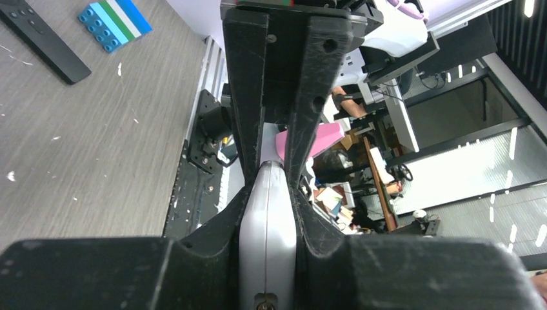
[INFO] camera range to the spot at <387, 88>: 38.3 in
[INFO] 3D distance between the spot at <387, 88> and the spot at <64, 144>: 37.1 in
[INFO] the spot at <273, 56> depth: 6.4 in
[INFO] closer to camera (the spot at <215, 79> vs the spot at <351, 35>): The spot at <351, 35>
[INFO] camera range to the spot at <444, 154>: 160.9 in
